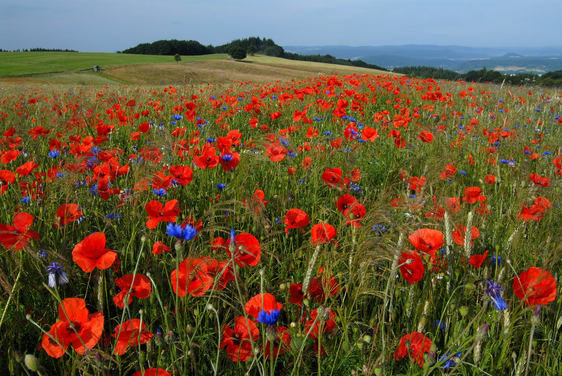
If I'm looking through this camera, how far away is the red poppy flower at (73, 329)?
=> I'd estimate 48.3 cm.
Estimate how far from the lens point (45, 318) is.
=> About 50.3 cm.
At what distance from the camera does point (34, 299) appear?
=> I'd say 50.5 cm.
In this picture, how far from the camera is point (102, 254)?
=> Roughly 49.7 cm.
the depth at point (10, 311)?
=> It's roughly 49.8 cm from the lens.
